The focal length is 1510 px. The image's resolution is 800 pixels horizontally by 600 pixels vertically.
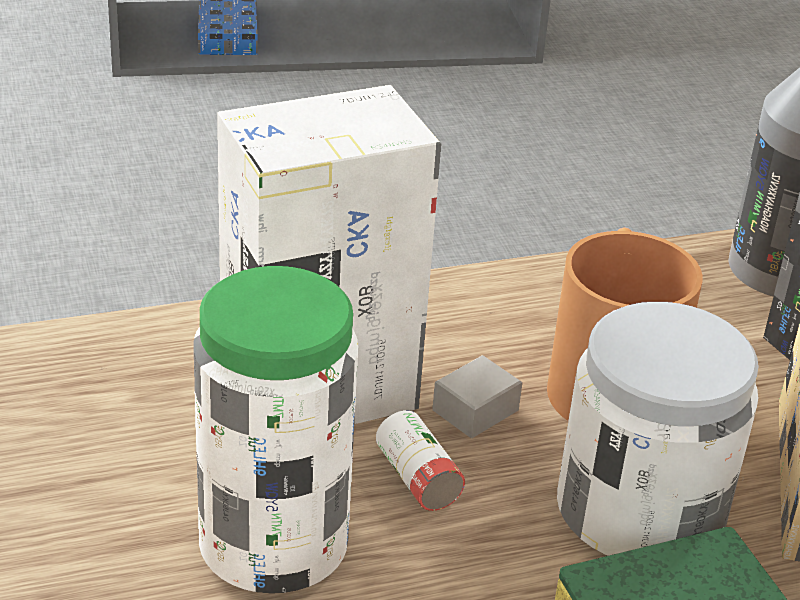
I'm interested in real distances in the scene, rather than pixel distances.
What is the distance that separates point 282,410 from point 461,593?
0.146m

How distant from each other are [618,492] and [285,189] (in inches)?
8.30

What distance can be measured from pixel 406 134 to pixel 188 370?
202mm

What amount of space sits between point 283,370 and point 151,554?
0.500 feet

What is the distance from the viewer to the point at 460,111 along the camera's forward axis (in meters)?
2.354

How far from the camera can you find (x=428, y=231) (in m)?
0.753

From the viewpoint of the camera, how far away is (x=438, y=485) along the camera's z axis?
29.53 inches

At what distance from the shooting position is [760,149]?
895 millimetres

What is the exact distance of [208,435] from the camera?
66.2 centimetres

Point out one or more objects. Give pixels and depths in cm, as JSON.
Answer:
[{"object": "battery", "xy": [420, 460], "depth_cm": 75.4}, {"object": "block", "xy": [477, 396], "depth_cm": 80.1}]

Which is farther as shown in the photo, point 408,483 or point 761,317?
point 761,317

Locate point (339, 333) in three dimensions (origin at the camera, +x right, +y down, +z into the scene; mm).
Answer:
(-26, 14, 638)

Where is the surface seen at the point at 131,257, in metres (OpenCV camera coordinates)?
(-0.353, -0.056, 1.986)

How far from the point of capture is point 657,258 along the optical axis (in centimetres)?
82.2

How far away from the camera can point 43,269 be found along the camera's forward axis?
1953 mm

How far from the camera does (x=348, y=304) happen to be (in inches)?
25.75

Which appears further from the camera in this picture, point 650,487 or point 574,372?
point 574,372

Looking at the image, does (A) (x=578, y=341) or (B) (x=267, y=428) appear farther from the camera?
(A) (x=578, y=341)
